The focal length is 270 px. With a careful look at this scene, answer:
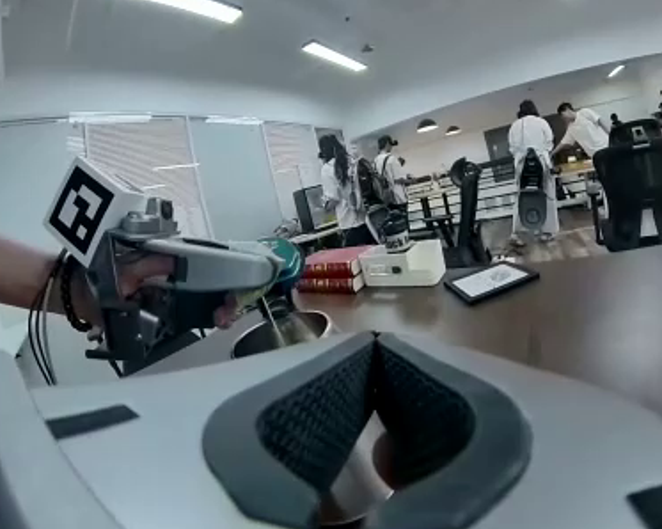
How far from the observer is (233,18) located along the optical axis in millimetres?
1726

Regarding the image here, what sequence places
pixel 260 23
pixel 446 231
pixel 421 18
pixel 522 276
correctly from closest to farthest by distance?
pixel 522 276
pixel 446 231
pixel 260 23
pixel 421 18

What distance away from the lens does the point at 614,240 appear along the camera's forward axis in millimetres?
1023

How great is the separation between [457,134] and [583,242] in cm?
399.3

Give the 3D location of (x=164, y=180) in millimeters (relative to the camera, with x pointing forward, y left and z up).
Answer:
(2580, 1781, 798)

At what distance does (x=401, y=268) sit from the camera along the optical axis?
780 millimetres

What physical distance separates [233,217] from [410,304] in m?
2.950

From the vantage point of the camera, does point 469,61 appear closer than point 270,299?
No

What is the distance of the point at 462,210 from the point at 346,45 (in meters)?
4.011

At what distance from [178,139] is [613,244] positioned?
12.866 ft

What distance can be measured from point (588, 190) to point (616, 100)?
16.917 feet

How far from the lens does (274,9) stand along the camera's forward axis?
97.05 inches

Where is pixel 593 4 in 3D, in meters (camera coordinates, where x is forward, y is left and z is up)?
(1.556, -3.823, 3.706)

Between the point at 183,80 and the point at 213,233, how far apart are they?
72.79 inches

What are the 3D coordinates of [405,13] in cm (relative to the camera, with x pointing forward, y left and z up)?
(292.8, -103.3, 389.8)

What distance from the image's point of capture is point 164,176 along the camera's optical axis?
101.46 inches

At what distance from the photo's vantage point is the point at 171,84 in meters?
2.479

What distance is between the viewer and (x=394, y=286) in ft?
2.671

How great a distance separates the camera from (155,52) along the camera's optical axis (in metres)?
2.242

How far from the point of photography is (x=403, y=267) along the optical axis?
0.774 metres

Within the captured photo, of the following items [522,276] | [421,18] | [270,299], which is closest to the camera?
[270,299]

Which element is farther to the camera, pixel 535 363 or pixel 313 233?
pixel 313 233
